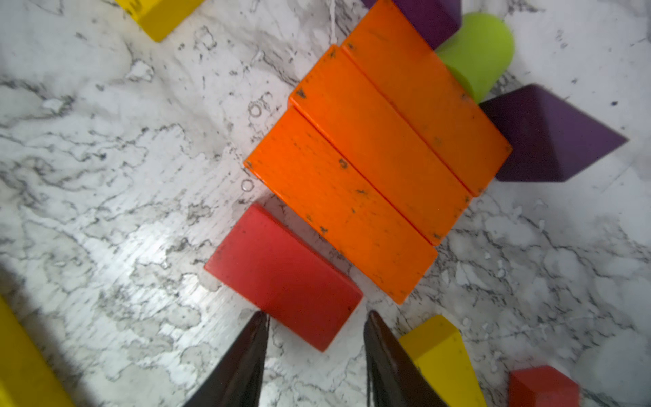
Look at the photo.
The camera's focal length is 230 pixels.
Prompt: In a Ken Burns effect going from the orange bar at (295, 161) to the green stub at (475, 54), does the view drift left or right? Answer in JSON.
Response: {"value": "right"}

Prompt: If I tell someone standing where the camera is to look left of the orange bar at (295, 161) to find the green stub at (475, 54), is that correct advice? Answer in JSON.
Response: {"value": "no"}

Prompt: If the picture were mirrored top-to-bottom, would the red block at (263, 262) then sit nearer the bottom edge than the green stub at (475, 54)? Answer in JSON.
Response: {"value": "no"}

